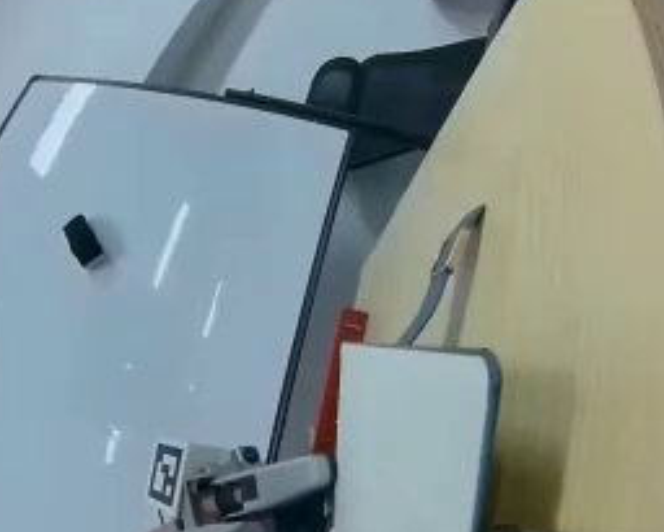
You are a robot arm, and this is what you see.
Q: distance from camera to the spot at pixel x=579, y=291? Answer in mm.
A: 108 millimetres
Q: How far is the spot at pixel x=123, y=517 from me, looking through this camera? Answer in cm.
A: 61.0 centimetres
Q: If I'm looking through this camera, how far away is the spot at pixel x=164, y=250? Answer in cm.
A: 80.0 centimetres
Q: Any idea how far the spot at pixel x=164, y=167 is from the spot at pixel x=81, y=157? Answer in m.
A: 0.218 metres
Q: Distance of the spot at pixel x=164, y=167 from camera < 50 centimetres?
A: no
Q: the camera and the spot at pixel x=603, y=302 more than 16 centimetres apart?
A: no
